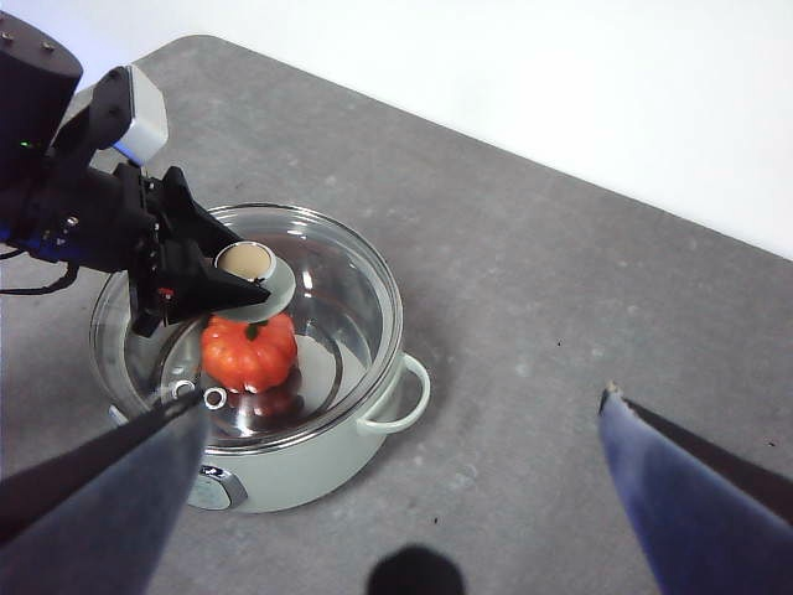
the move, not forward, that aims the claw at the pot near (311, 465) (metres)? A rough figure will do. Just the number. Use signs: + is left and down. [0.07, 0.20]
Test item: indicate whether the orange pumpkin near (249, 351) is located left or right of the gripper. left
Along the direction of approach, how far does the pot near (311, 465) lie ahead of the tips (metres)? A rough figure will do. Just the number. 0.23
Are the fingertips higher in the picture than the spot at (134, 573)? yes
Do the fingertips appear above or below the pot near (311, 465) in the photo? above
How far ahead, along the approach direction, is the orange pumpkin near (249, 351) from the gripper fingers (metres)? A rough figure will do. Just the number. 0.30
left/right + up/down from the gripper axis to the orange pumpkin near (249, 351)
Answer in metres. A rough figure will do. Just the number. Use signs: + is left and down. [0.13, 0.14]
